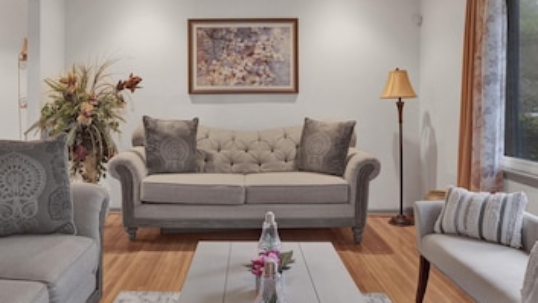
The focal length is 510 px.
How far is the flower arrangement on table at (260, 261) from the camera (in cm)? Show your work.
Edge pixels: (247, 267), (294, 260)
Actual span: about 17.3 cm
Span in pixels = sqrt((294 - 247)^2 + (267 - 260)^2) = 48 px
Distance from the camera = focal length * actual span / span in pixels = 510 * 17.3 / 48 = 183.8 cm
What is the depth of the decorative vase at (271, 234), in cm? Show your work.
Edge pixels: (268, 211), (270, 252)
Actual span: about 18.7 cm
Span in pixels = sqrt((270 - 268)^2 + (252 - 211)^2) = 41 px
Distance from the camera = focal length * actual span / span in pixels = 510 * 18.7 / 41 = 232.6 cm
